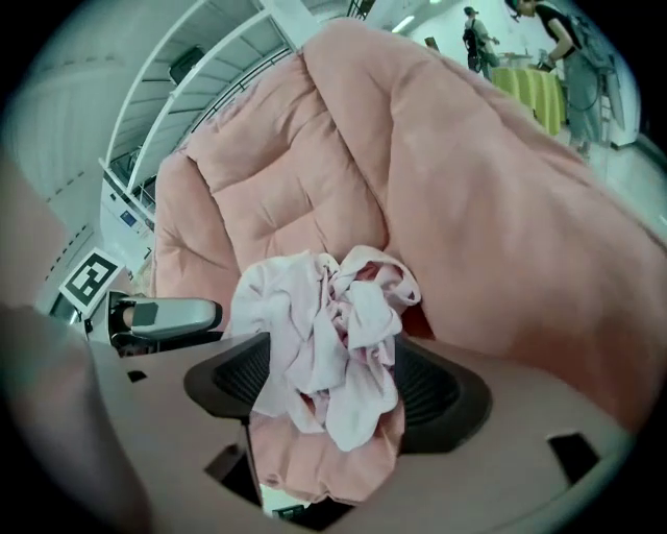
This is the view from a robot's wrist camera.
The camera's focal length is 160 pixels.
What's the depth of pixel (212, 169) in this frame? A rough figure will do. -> about 28 cm
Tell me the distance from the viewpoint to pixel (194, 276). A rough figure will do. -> about 27 cm
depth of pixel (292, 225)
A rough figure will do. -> about 32 cm
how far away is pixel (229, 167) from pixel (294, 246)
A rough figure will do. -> about 23 cm
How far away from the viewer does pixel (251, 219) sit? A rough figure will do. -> about 31 cm
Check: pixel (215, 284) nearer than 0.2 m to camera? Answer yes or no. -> no
